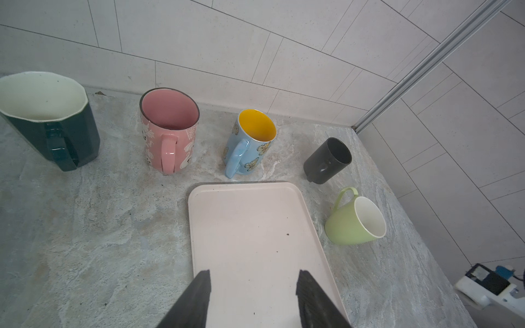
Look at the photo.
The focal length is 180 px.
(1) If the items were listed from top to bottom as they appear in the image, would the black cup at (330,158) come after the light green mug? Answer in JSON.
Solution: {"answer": "no"}
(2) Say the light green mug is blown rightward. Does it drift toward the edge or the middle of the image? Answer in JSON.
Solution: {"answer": "the edge"}
